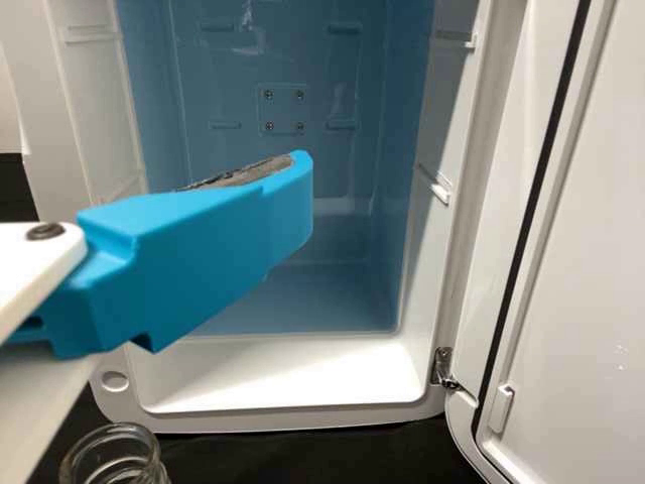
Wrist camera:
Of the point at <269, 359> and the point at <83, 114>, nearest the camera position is the point at <83, 114>.
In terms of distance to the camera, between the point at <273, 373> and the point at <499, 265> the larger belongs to the point at <273, 373>.
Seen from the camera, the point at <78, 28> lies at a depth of 23.3 centimeters.
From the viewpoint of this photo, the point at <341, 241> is 50.5 centimeters away.
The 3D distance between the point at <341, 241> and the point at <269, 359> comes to 17.8 centimeters.
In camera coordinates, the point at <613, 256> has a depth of 20.2 centimeters.
